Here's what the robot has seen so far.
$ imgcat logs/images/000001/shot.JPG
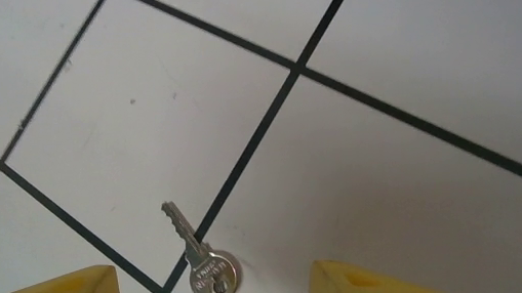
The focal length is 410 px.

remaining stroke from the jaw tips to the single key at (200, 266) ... 0.044 m.
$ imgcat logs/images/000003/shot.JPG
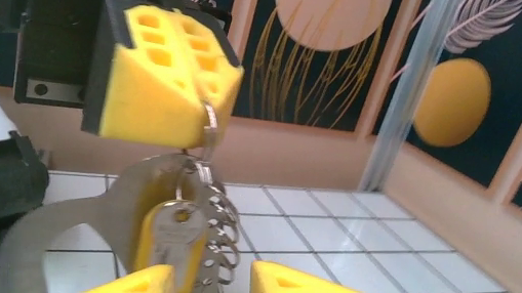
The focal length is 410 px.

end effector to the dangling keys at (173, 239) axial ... 0.033 m.
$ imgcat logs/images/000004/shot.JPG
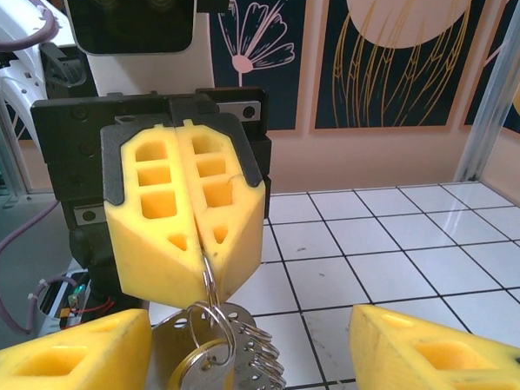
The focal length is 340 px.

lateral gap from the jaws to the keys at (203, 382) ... Left: 0.013 m.
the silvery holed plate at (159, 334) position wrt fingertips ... Left: 0.025 m; down: 0.005 m; forward: 0.001 m.
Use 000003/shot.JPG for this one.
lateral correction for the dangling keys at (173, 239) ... Left.
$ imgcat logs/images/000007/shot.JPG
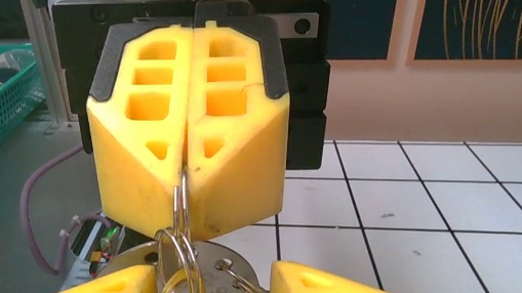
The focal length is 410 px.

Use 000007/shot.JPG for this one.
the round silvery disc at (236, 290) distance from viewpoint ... 0.099 m.
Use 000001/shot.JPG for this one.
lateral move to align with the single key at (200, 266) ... Left: 0.003 m.
